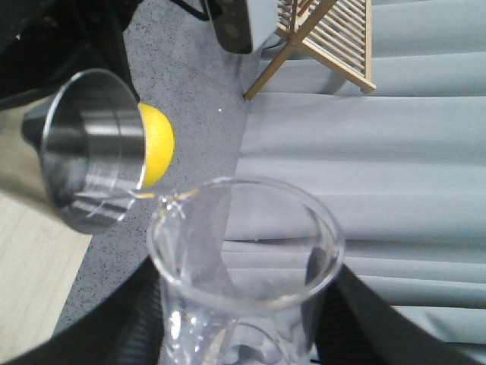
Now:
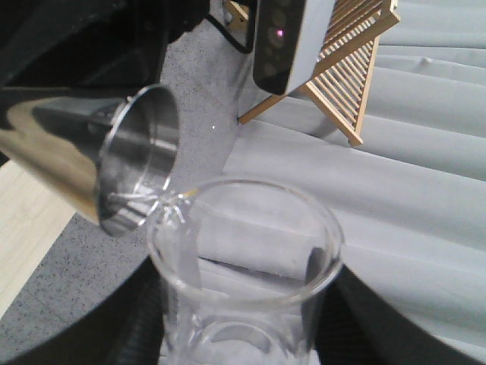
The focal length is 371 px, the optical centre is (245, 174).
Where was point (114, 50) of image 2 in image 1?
[59, 50]
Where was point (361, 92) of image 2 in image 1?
[364, 36]
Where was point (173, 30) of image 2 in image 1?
[120, 14]
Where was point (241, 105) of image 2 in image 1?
[243, 81]
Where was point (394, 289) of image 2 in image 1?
[438, 228]
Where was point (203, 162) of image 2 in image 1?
[217, 147]
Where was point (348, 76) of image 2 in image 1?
[347, 23]
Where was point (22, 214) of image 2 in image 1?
[45, 234]
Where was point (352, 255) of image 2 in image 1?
[386, 204]
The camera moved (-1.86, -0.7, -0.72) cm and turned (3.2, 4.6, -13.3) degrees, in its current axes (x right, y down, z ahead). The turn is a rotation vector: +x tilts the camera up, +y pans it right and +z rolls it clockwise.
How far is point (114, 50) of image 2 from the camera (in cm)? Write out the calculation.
Same point in image 1: (59, 50)
Lens distortion: small
Without the rotation = (59, 50) rotated by (-3.2, -4.6, 13.3) degrees = (57, 24)
Disparity in x = 57 − 114 = -57 px
Pixels from centre = 57 − 245 = -188 px
Depth = (focal length × move right − pixels from centre × move ahead) / disparity = (371 × (-1.86) − (-188) × (-0.72)) / (-57) = (-690.06 − 135.36) / (-57) = -825.42 / (-57) = 14.5 cm
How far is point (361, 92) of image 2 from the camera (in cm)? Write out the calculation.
Same point in image 1: (364, 36)
Lens distortion: small
Without the rotation = (364, 36) rotated by (-3.2, -4.6, 13.3) degrees = (355, 88)
Disparity in x = 355 − 361 = -6 px, too small to triangulate
Depth ≈ 86.4 cm
